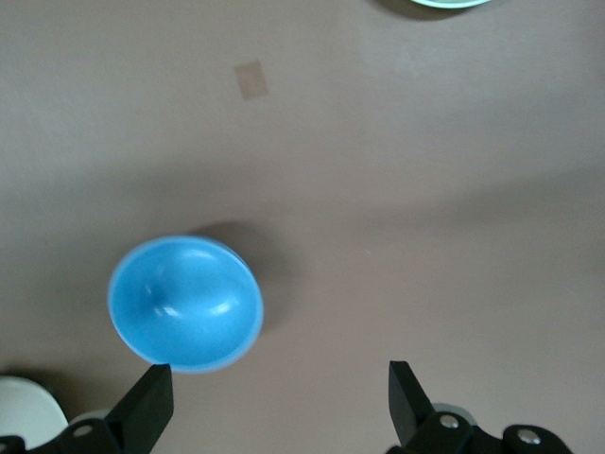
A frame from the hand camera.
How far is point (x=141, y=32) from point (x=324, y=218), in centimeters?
23.0 centimeters.

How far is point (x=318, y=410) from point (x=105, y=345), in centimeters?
25.5 centimeters.

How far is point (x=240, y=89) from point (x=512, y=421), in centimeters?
51.9 centimeters.

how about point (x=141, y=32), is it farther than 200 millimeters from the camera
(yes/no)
Yes.

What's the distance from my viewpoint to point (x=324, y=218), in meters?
0.370 meters.

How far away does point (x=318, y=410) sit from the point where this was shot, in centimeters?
44.2 centimeters.

